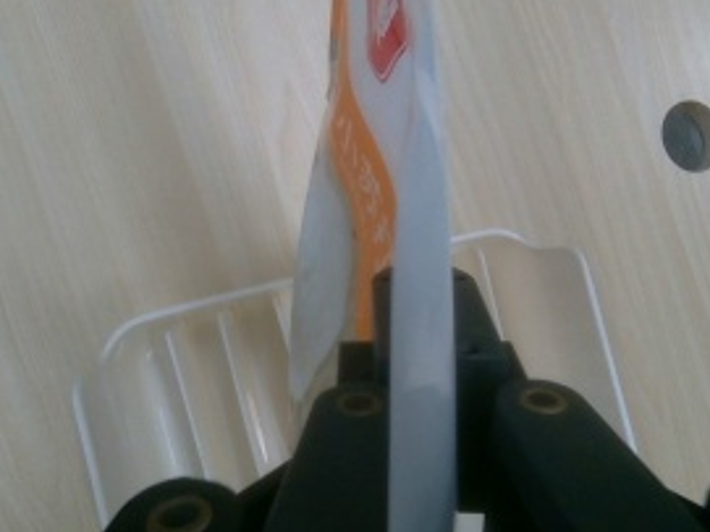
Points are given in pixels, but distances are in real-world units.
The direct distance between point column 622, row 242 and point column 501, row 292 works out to 0.095 m.
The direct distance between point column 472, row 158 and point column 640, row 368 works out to 0.178 m.
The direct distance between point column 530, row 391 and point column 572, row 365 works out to 0.238 m.
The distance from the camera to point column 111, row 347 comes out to 0.315 m.
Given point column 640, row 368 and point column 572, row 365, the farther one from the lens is point column 640, row 368.
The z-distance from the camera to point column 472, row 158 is 0.360 m.
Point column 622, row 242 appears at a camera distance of 0.375 m.
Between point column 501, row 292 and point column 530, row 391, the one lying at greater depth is point column 501, row 292.
